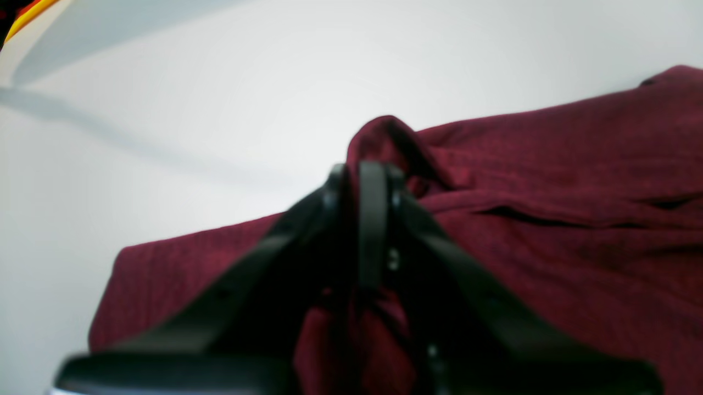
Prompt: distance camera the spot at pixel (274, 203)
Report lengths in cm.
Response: 19.3 cm

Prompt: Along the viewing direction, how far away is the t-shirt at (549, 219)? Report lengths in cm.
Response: 13.9 cm

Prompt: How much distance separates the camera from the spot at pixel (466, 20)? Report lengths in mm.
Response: 220 mm

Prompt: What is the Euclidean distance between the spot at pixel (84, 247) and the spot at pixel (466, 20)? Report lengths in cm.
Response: 32.2 cm

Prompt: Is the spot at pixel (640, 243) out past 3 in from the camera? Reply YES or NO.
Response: YES

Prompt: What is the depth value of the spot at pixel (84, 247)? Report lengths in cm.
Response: 21.0 cm

